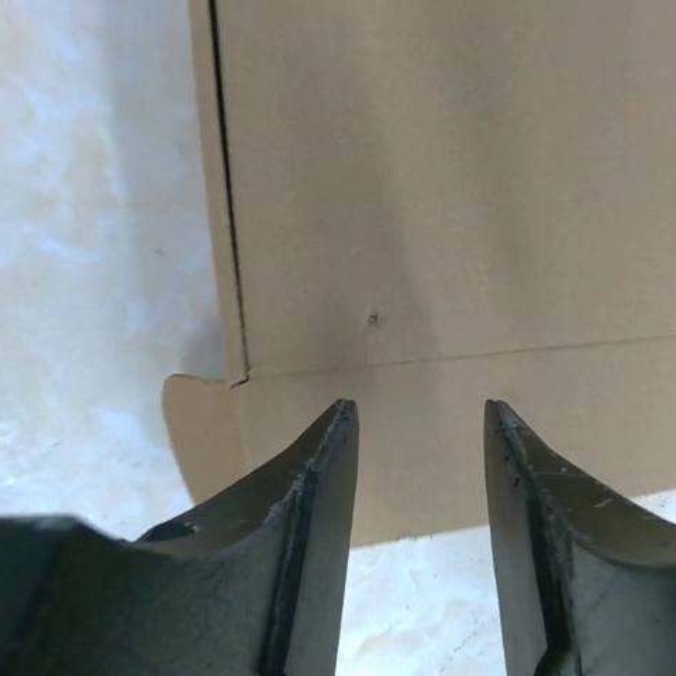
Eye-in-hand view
from the fingertips, is the cardboard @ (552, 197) under 0.04 m away
Return a boolean. false
